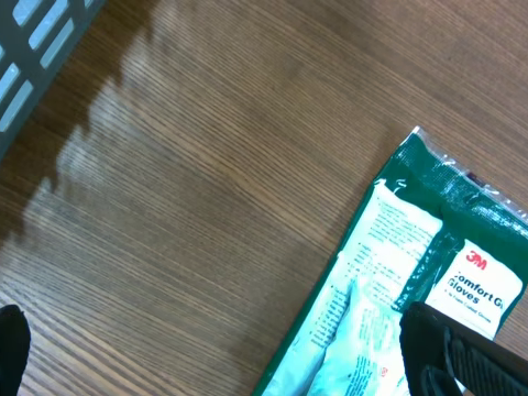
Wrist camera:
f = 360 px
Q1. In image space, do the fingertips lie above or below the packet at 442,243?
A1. Below.

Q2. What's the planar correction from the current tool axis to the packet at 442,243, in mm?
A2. 155 mm to the right, then 61 mm down.

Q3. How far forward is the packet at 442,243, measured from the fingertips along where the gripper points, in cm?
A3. 13.2 cm.

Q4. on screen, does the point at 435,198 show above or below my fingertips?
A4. Above.

